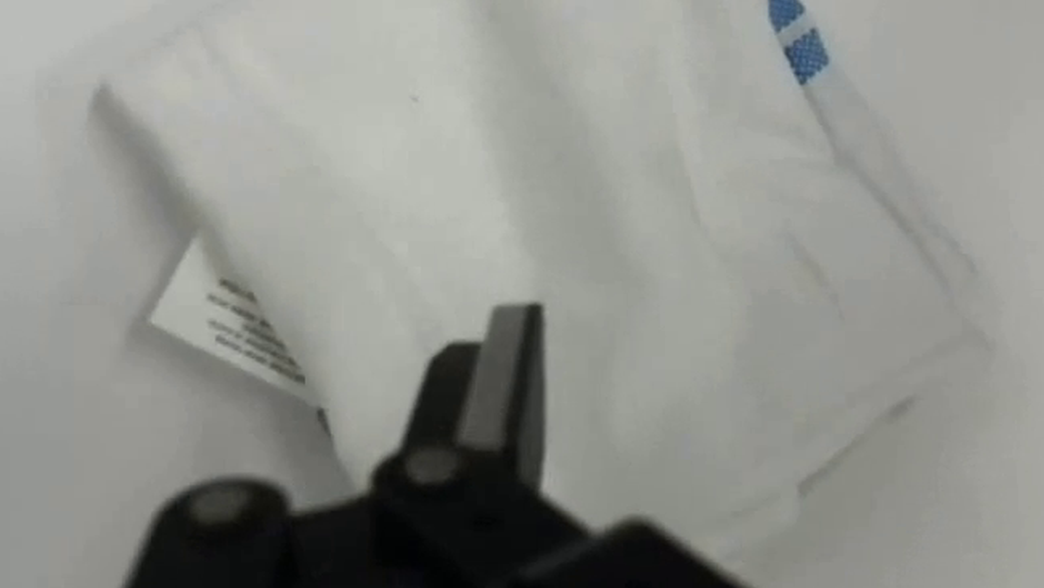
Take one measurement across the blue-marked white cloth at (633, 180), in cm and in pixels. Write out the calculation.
True size: about 16.7 cm
Edges: (312, 380), (841, 52)
Size in pixels = sqrt((841 - 312)^2 + (380 - 52)^2) = 622 px
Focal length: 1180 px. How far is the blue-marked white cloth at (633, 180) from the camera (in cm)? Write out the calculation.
Distance = focal length * true size / size in pixels = 1180 * 16.7 / 622 = 31.7 cm
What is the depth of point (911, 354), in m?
0.33
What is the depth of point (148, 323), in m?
0.29
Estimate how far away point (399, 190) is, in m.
0.30
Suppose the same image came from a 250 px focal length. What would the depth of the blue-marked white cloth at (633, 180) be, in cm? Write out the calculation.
Distance = focal length * true size / size in pixels = 250 * 16.7 / 622 = 6.7 cm
